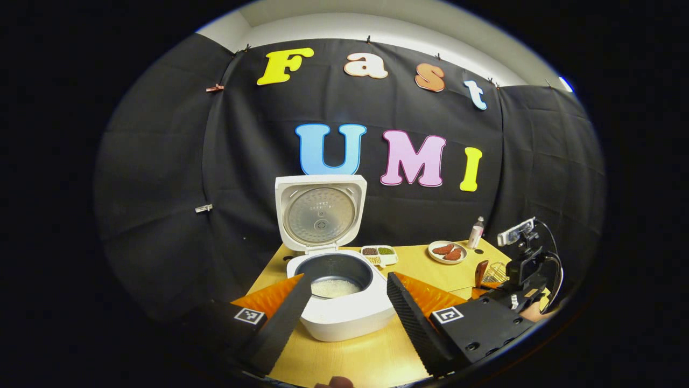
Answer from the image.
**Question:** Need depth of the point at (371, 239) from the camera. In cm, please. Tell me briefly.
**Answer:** Depth: 89.1 centimetres.

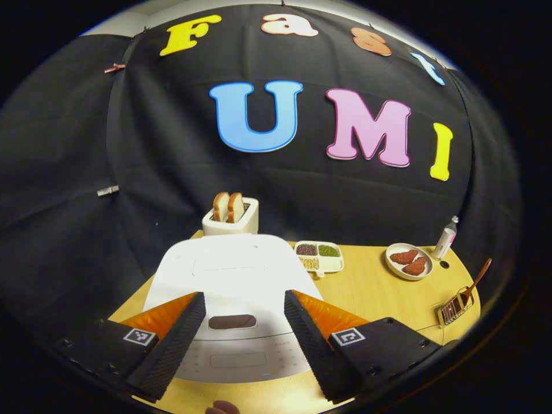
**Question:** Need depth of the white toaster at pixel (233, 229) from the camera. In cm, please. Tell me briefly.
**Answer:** Depth: 47.3 centimetres.

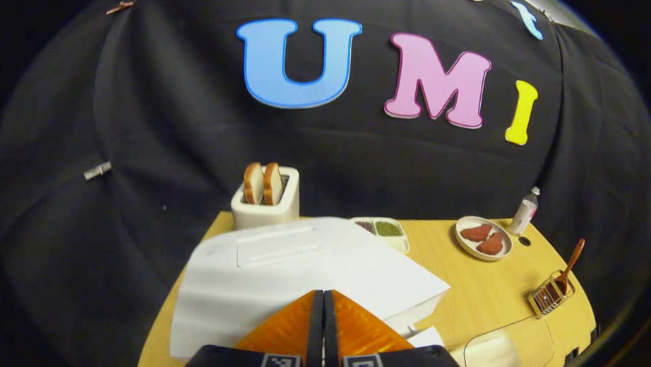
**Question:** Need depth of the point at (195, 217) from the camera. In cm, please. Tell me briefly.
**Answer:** Depth: 69.8 centimetres.

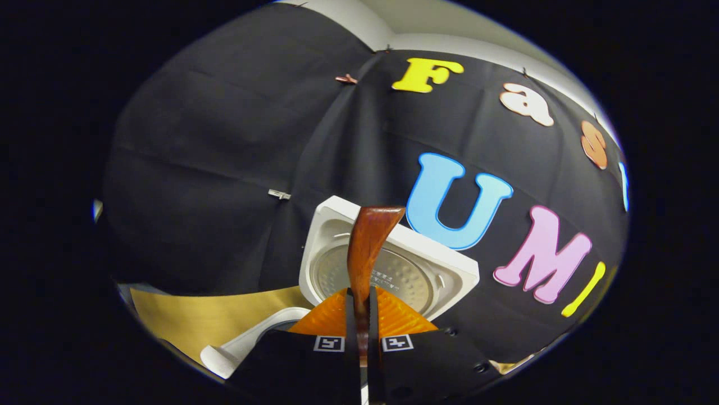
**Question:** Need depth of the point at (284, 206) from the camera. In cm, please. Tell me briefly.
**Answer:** Depth: 69.7 centimetres.

